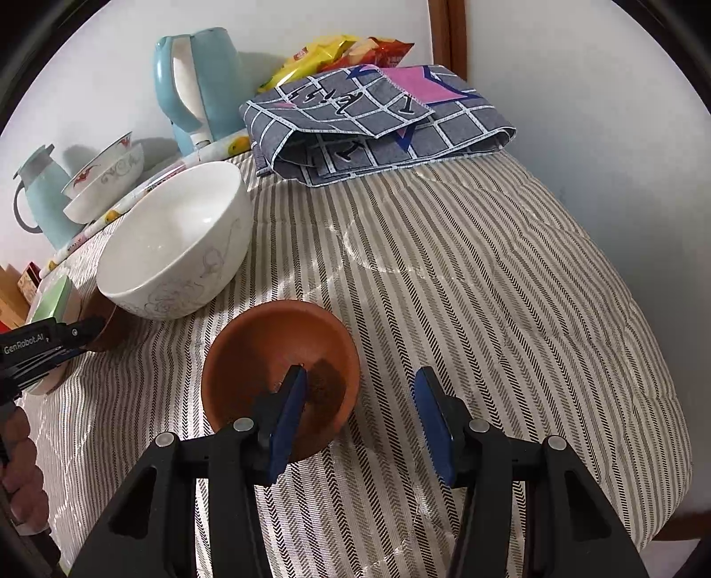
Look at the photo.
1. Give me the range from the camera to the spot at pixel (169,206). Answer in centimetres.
16.9 cm
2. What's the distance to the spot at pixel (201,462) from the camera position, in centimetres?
6.1 cm
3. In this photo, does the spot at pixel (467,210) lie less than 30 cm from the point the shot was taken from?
yep
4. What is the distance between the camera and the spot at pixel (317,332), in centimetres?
11.9 cm
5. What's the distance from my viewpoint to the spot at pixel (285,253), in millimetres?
181 mm
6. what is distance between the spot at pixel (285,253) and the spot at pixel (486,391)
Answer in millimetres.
149 mm
